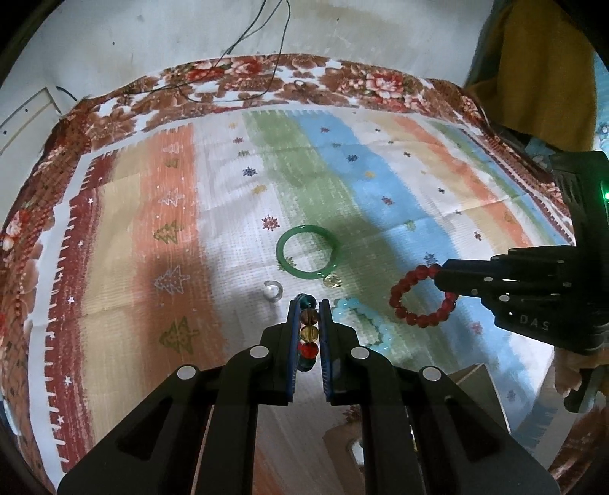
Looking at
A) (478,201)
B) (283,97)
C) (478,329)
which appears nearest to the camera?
(478,329)

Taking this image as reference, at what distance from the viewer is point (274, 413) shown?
0.166 meters

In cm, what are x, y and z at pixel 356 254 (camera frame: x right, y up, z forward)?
(6.0, -0.3, 28.5)

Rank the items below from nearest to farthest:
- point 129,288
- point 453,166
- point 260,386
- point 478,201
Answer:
point 260,386 → point 129,288 → point 478,201 → point 453,166

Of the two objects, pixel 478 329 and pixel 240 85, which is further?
pixel 240 85

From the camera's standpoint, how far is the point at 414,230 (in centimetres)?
32.4

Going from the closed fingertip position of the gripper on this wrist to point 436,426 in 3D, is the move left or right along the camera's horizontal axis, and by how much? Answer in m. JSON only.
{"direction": "right", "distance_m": 0.035}

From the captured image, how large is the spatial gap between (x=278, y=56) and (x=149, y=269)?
87.5 cm

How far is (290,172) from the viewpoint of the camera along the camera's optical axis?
0.361m

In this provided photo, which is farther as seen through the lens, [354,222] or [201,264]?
[354,222]

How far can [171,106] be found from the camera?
469 mm

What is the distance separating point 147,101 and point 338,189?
63.0cm

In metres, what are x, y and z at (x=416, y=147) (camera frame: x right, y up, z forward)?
(0.270, 0.262, 0.500)

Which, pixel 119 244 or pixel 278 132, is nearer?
pixel 119 244

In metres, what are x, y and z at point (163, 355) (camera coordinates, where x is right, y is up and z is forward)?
(-0.140, -0.101, 0.178)

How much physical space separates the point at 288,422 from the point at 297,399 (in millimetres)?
23

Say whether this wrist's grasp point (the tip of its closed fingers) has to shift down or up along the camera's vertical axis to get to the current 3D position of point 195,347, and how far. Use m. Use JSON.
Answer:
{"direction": "down", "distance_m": 0.057}

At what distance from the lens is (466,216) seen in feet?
1.212

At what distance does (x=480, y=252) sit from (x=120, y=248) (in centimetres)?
54.9

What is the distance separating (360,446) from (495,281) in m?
0.141

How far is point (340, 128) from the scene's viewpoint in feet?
1.583

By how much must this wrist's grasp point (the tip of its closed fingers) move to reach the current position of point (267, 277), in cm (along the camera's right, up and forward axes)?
(-4.4, 0.7, 12.0)

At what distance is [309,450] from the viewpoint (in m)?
0.149

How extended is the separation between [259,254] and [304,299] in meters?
0.151

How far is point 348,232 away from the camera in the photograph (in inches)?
11.97

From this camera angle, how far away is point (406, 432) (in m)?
0.042

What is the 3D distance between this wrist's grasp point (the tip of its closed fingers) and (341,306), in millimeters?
113
